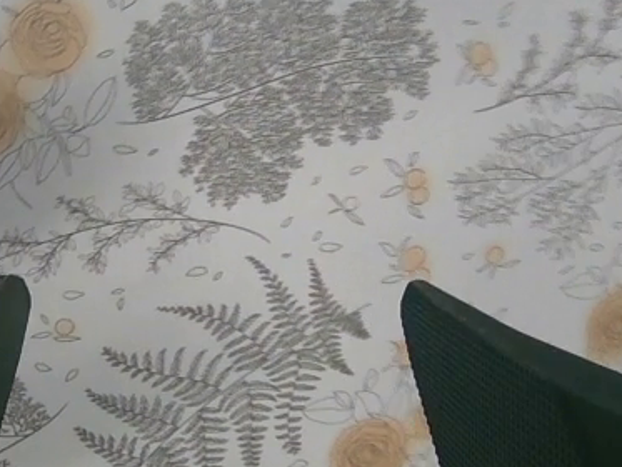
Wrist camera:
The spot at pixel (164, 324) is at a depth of 10.7 inches.
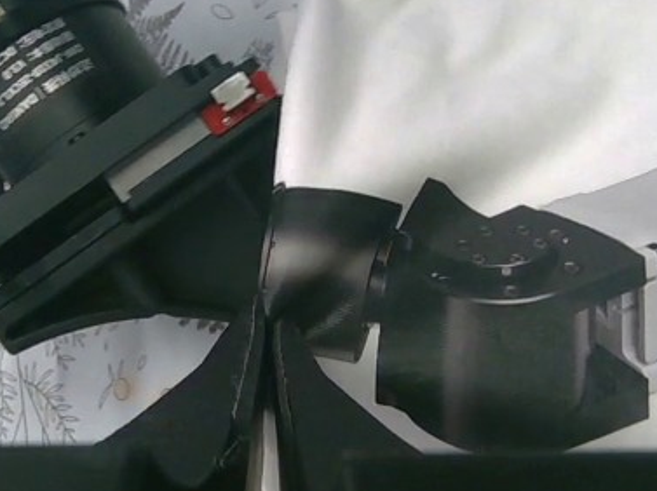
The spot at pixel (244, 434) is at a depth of 3.3 inches.
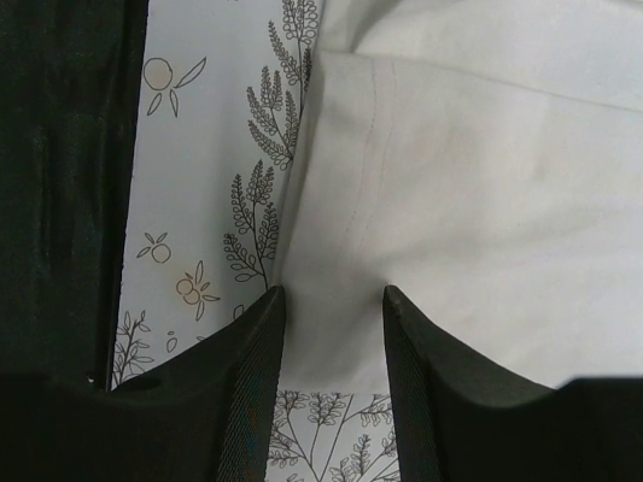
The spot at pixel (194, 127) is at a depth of 5.4 inches.
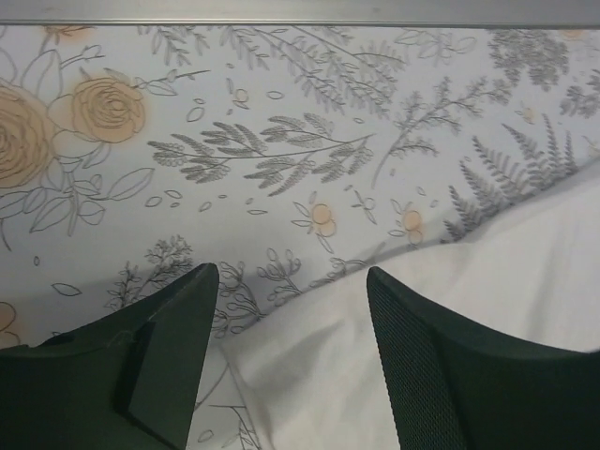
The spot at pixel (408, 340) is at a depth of 3.7 inches.
